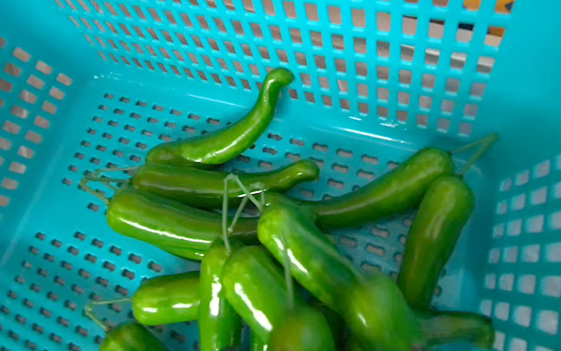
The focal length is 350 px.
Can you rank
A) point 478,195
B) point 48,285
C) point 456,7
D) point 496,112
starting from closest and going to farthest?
point 456,7, point 496,112, point 478,195, point 48,285

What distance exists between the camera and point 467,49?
134 millimetres

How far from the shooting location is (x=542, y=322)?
4.25 inches

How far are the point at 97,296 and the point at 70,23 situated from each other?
161 mm

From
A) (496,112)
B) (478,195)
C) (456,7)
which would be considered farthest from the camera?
(478,195)

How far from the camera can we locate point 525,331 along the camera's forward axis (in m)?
0.12

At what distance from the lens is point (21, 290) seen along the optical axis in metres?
0.25

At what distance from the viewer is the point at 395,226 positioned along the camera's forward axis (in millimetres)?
181

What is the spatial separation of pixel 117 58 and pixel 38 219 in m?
0.12

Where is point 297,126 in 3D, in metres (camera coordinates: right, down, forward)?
(0.011, -0.028, 0.218)

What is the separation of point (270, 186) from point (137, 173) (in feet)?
0.23

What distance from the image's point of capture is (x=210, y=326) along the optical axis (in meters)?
0.16

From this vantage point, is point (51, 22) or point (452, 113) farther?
point (51, 22)

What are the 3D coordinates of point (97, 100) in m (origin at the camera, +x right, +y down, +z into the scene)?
(-0.132, -0.052, 0.277)

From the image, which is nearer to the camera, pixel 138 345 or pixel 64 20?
pixel 138 345

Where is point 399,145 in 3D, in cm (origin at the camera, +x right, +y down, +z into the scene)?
(6.9, -1.6, 19.5)

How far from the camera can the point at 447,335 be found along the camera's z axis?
13.4cm

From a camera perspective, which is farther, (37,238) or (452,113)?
(37,238)

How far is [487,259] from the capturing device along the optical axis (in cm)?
15.4

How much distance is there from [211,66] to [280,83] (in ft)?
0.17

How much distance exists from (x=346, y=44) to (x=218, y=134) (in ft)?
0.29

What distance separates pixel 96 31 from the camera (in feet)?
0.78
